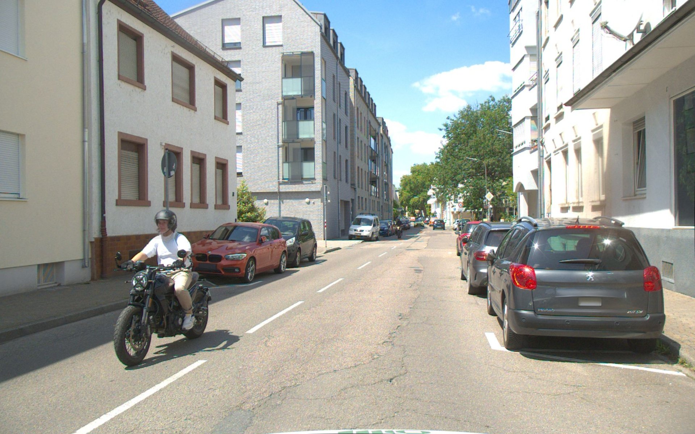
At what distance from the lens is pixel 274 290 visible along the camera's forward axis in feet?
40.7

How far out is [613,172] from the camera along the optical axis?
49.6 feet

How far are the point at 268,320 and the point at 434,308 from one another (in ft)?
9.29

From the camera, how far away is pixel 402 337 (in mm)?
7253

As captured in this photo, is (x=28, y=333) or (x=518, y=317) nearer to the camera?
(x=518, y=317)

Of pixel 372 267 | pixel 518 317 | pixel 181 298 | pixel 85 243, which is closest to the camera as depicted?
pixel 518 317

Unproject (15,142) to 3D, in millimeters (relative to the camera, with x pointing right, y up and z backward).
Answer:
(-6818, 1365, -11791)

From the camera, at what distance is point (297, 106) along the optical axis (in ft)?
141

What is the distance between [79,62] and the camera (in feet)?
45.0

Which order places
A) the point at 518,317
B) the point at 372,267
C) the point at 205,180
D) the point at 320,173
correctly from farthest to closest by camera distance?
the point at 320,173
the point at 205,180
the point at 372,267
the point at 518,317

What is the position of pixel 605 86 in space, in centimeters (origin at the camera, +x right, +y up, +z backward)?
(535, 257, -1241)

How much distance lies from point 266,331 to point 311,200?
33.4 m

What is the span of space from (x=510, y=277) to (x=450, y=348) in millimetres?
1037

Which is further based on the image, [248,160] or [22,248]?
[248,160]

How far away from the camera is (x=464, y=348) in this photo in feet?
21.5

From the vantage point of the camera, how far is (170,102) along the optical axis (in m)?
18.0

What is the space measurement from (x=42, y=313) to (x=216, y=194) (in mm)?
12915

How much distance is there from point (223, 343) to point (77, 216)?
840 centimetres

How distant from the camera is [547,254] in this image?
20.9ft

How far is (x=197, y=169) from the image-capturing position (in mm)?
20343

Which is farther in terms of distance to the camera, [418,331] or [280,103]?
[280,103]

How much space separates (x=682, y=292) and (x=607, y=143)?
6.06 metres

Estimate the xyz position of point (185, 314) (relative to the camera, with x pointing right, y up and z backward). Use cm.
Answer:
(-211, -121, -733)
